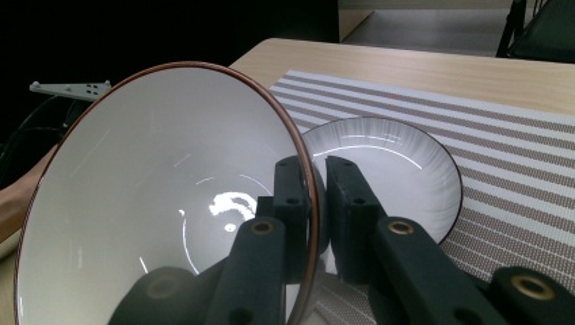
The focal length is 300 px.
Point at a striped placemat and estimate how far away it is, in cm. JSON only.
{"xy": [510, 144], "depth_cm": 29.0}
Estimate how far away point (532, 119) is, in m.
0.30
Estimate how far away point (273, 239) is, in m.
0.07
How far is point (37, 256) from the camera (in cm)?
13.7
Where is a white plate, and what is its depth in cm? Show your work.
Pixel: (404, 161)
Opposite edges: (319, 126), (461, 203)
Apparent size = sqrt((461 - 319)**2 + (203 - 126)**2) = 162 px
Real size ~ 16.3 cm
Distance from the camera = focal length * real size / apparent size = 300 * 16.3 / 162 = 30.2 cm
